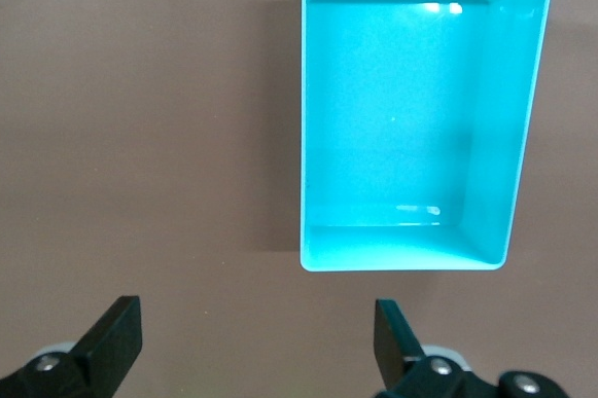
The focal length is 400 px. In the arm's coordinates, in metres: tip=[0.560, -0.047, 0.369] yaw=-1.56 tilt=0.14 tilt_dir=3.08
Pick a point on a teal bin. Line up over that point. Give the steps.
Teal bin: pixel (421, 61)
Where the gripper would land: (278, 137)
Offset right in the image ≈ 0.182 m
Offset up in the image ≈ 0.095 m
Image right, in the arm's axes = (cos(yaw), sin(yaw)) = (cos(-1.56), sin(-1.56)) = (0.011, -1.000)
Image up, in the arm's axes = (-sin(yaw), cos(yaw)) = (1.000, 0.011)
Move = offset right × image right + offset up × image up = 0.182 × (0.011, -1.000) + 0.095 × (1.000, 0.011) = (0.097, -0.181) m
Goal = tip + move = (0.560, -0.047) + (0.097, -0.181) = (0.657, -0.228) m
Length of the move = √(0.097² + (-0.181)²) = 0.205 m
Lined up already (within 0.02 m)? 0.205 ≥ 0.02, so no
